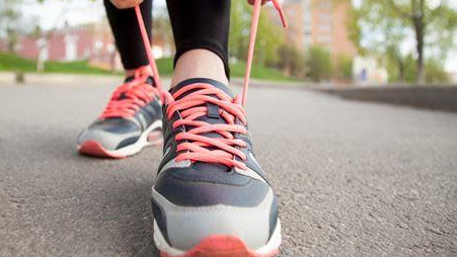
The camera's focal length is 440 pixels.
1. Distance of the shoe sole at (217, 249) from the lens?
Roughly 344 mm.
